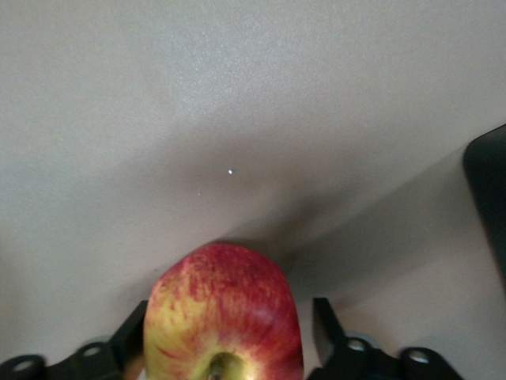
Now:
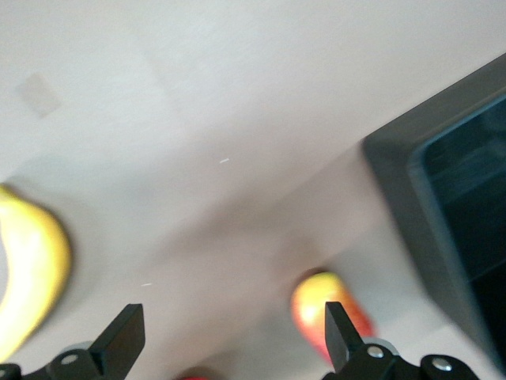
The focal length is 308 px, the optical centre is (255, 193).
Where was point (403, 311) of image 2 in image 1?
out of view
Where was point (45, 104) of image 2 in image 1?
out of view
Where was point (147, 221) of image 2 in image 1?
[92, 267]
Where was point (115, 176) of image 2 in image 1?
[38, 189]
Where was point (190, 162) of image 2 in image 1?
[167, 171]
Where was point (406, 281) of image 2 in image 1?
out of view
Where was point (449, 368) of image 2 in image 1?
on the gripper
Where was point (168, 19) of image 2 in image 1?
out of view
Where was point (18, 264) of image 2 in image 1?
out of view
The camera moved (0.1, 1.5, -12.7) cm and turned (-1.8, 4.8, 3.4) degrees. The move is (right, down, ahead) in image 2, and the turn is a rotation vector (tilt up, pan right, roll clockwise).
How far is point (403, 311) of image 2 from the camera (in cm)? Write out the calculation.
Same point in image 1: out of view, so can't triangulate
Estimated depth: about 35.8 cm
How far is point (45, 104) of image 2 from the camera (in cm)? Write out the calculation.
Same point in image 1: out of view, so can't triangulate
Estimated depth: about 25.0 cm
